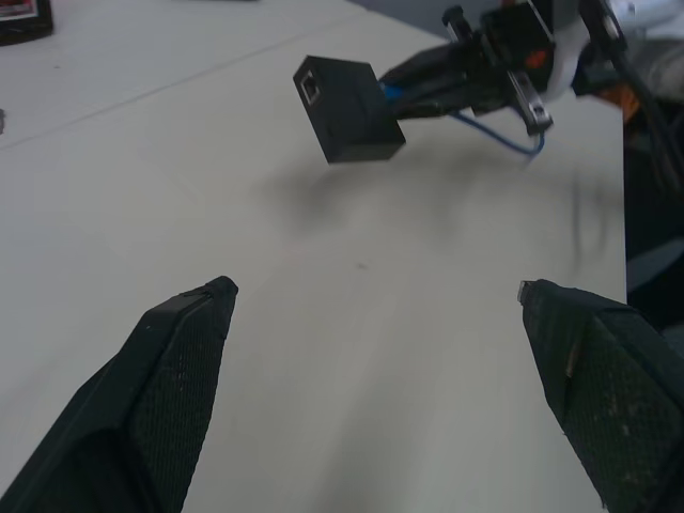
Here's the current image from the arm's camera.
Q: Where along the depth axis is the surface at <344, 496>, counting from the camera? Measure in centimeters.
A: Approx. 17.1 centimeters.
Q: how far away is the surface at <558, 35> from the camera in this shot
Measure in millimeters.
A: Approx. 230 millimeters.
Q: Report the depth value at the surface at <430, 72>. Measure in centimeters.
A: Approx. 25.1 centimeters.
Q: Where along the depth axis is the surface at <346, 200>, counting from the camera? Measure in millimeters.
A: Approx. 306 millimeters.
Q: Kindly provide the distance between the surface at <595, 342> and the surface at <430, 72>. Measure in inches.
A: Approx. 8.6 inches.
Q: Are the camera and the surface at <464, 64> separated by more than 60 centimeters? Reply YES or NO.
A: NO.
